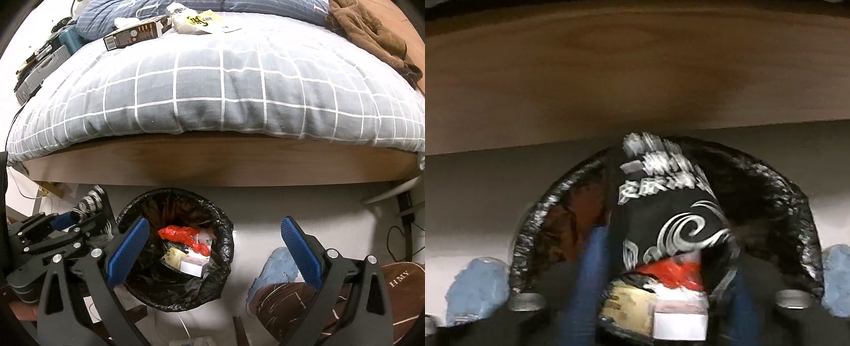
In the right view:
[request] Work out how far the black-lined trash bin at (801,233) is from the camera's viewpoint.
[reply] 30.9 centimetres
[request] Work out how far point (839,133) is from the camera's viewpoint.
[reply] 62.3 centimetres
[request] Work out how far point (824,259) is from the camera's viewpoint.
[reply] 53.4 centimetres
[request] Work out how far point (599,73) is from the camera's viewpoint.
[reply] 23.0 centimetres
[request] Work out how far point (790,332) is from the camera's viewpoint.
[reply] 7.0 centimetres
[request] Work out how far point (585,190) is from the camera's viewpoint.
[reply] 33.4 centimetres
